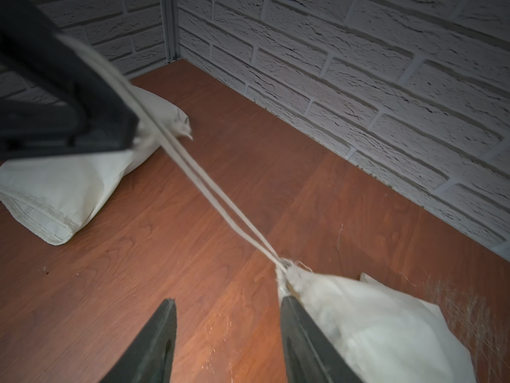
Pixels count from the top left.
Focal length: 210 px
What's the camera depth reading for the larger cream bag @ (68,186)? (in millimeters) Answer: 301 mm
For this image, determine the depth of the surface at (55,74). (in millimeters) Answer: 54 mm
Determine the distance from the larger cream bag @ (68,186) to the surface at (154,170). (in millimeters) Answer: 138 mm
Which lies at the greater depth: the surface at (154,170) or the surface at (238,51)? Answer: the surface at (238,51)
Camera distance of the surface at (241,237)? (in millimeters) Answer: 362 mm
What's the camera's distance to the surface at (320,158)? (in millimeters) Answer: 513 mm
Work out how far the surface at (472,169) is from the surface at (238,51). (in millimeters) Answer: 536 mm
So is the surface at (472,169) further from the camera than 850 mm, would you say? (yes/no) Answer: no
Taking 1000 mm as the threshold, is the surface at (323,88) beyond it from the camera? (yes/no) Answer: no
